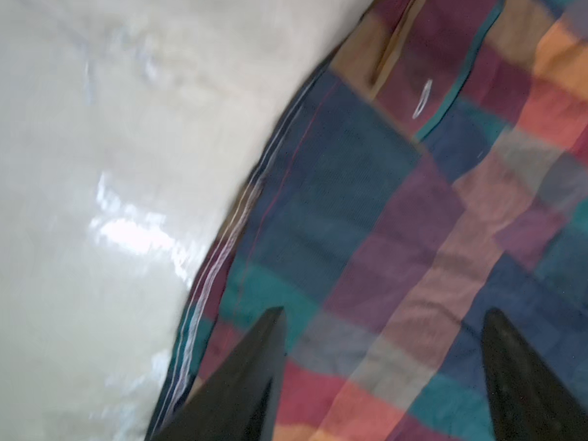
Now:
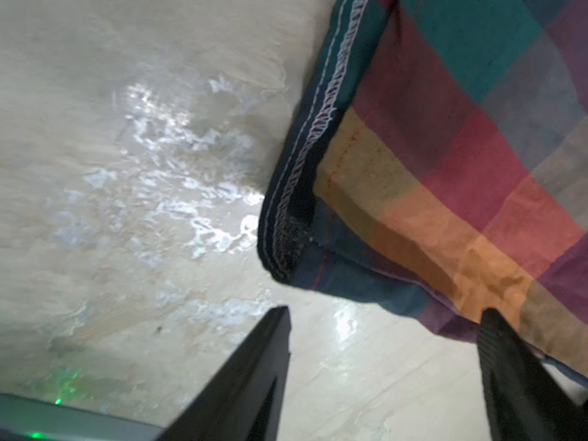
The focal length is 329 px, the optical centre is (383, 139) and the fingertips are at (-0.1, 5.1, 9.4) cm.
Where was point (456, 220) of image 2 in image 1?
[290, 427]
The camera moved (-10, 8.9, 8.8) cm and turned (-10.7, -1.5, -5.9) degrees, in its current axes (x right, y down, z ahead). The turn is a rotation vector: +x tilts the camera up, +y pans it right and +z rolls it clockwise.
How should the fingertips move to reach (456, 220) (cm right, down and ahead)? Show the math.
Same point in image 1: (290, 427)
Lens distortion: small
With the camera's turn undone = (290, 427) rotated by (10.7, 1.5, 5.9) degrees = (288, 323)
Shift in x = 288 − 456 = -168 px
Pixels from centre = 288 − 383 = -95 px
Depth = (focal length × move right − pixels from centre × move ahead) / shift = (329 × (-10) − (-95) × 8.8) / (-168) = (-3290 − (-836)) / (-168) = -2454 / (-168) = 14.6 cm
Right of the camera ≈ 3.2 cm
Down from the camera ≈ 3.4 cm
Offset = (right, down, depth) − fingertips = (3.2, 3.4, 14.6) − (-0.1, 5.1, 9.4) = (3.3, -1.7, 5.2) cm
If I closed now, would that point be between the fingertips? no
